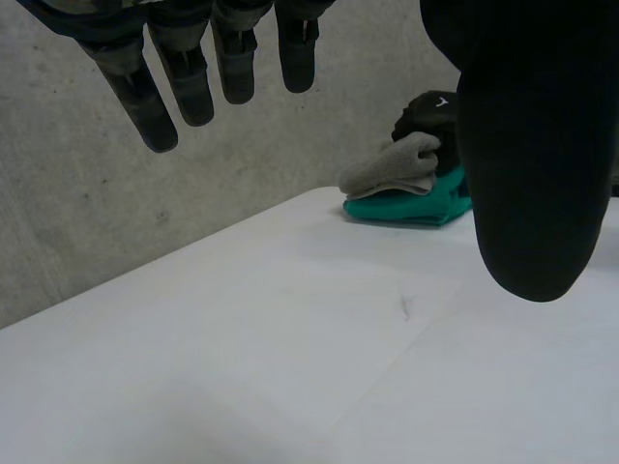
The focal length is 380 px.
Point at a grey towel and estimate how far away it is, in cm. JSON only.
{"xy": [404, 164], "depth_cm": 58.5}
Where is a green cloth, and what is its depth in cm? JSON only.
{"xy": [446, 203], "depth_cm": 56.8}
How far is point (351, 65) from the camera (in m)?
1.066
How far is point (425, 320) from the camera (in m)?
0.391
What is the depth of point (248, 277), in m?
0.562
